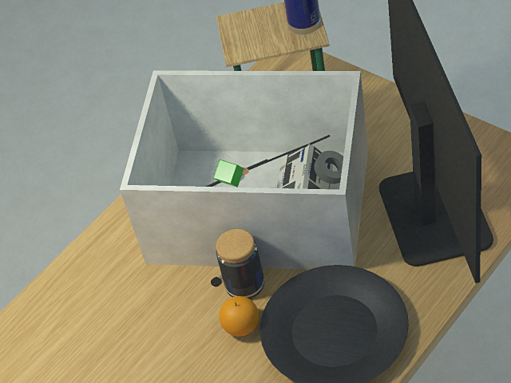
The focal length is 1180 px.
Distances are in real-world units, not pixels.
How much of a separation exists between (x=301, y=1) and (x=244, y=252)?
0.488 meters

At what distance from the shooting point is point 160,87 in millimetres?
2279

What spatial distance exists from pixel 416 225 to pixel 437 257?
0.084m

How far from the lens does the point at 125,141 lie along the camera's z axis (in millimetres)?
3523

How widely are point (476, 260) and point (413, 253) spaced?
0.256 meters

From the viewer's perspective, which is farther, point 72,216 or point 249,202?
point 72,216

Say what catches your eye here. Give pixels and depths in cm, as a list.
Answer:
- monitor (433, 157): 206.0 cm

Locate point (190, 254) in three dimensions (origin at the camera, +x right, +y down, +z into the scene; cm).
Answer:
(-12.2, 11.7, 219.6)

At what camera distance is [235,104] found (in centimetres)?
228.9

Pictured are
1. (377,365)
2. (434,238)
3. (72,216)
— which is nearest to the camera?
(377,365)

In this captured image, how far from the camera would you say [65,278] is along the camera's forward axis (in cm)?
224.6

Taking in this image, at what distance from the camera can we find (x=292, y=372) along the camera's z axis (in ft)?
6.635

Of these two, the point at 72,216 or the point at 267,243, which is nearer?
the point at 267,243

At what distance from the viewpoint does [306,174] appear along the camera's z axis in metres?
2.201

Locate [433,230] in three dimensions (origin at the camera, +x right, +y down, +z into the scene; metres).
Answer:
(0.330, 0.073, 2.187)

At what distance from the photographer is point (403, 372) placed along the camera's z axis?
201.2 cm

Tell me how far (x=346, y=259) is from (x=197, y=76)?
1.483 feet

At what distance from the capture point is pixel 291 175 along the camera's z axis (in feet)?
7.322
